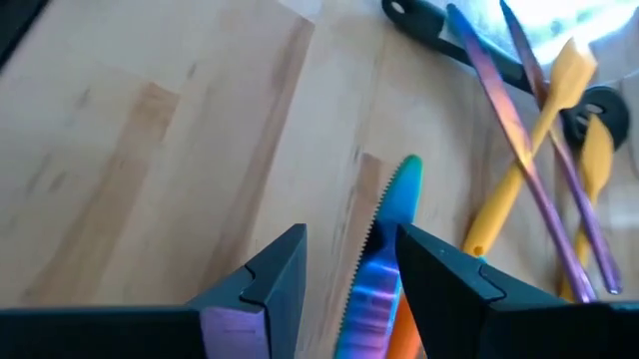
Lining up the fingers on the yellow spatula at pixel x=575, y=64 means moving them 6.9 inches right and 2.1 inches up.
Along the gripper's pointing direction, the yellow spatula at pixel x=575, y=64 lies ahead of the fingertips by 6.3 inches.
